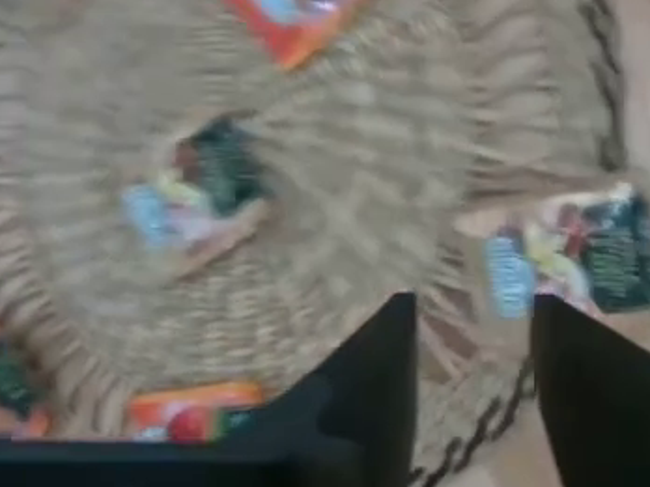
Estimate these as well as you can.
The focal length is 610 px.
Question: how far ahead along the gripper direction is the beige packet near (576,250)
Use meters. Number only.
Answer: 0.120

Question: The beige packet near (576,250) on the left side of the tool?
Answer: no

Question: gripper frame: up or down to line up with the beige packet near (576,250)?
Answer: down

